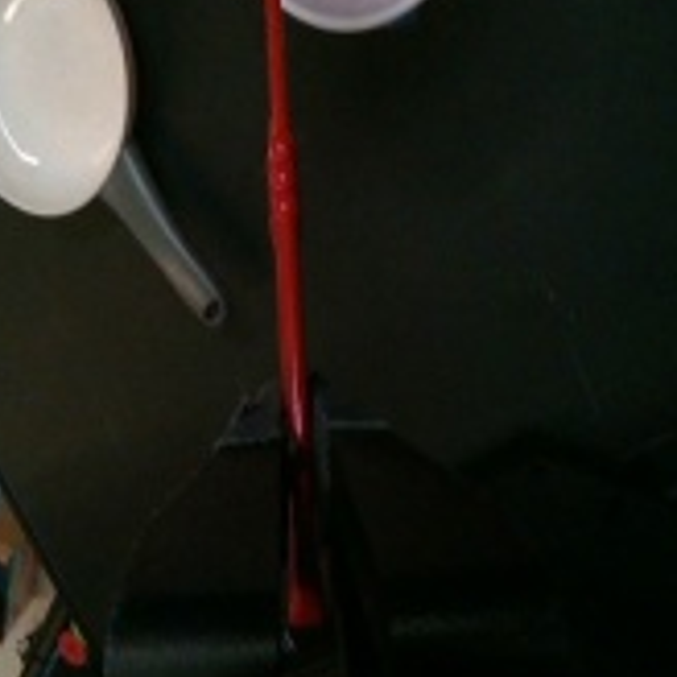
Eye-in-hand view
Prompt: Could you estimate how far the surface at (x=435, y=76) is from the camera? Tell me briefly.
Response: Depth: 34.4 cm.

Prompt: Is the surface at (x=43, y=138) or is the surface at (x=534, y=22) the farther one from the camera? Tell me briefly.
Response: Farther: the surface at (x=43, y=138)

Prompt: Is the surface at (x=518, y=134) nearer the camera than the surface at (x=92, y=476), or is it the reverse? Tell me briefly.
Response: It looks like the surface at (x=518, y=134) is nearer.

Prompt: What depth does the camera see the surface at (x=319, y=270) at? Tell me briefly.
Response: Its depth is about 38.3 cm.

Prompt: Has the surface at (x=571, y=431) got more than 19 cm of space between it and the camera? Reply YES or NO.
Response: YES

